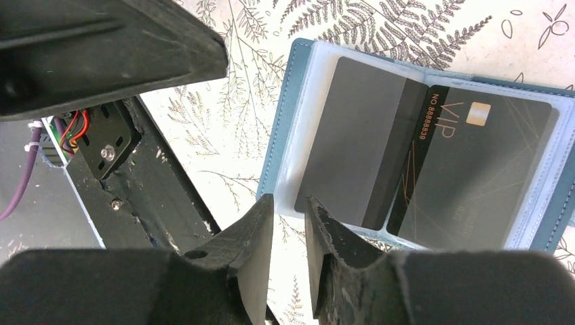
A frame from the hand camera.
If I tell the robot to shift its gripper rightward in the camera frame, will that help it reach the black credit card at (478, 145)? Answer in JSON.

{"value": "yes"}

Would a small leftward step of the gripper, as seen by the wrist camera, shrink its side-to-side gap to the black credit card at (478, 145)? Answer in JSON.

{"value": "no"}

